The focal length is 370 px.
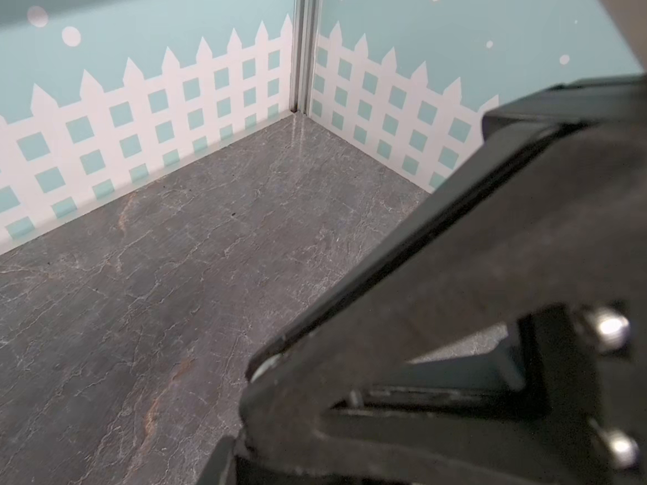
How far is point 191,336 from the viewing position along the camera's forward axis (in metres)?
0.417

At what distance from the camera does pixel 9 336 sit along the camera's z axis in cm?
38.8

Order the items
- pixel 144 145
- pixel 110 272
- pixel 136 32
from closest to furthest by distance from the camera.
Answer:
pixel 110 272, pixel 136 32, pixel 144 145

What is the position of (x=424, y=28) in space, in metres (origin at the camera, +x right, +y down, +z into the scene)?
(0.147, -0.298, 0.572)

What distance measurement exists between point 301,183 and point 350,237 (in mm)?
132

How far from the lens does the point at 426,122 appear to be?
25.27 inches

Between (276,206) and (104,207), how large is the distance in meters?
0.253

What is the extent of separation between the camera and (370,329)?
63 mm

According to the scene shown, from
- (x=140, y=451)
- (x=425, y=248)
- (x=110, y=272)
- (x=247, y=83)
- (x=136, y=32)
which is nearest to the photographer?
(x=425, y=248)

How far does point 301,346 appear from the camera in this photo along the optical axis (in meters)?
0.072

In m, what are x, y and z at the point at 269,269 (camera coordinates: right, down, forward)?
(-0.074, 0.034, 0.494)

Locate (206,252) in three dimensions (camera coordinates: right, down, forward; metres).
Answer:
(-0.161, 0.013, 0.498)

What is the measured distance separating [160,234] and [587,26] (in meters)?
0.576

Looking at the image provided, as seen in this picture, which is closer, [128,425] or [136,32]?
[128,425]

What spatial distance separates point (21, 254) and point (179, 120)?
298mm

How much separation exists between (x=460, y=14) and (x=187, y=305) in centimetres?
51.5

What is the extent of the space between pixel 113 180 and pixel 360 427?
2.023ft

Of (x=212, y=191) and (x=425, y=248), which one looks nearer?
(x=425, y=248)

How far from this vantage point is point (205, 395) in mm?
377

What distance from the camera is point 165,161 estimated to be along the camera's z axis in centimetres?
62.8

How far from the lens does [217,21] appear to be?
0.575 m

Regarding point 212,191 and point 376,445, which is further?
point 212,191

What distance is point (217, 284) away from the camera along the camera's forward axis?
46.7cm
